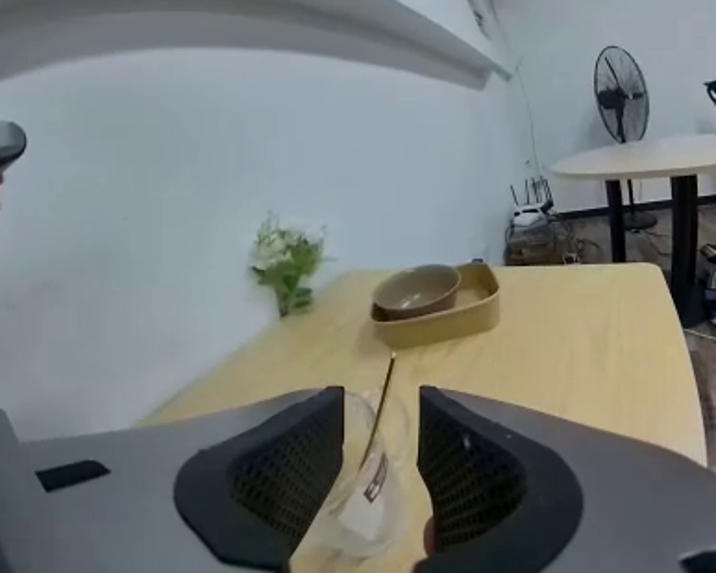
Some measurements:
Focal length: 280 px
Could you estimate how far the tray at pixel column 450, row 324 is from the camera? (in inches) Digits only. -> 12.0
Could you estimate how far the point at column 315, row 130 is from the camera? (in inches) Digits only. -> 24.4
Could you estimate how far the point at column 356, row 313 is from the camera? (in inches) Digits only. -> 18.9
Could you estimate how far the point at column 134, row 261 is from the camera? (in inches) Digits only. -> 14.8
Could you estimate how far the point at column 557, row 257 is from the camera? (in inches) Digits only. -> 58.9
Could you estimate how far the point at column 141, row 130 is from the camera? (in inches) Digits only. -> 14.0
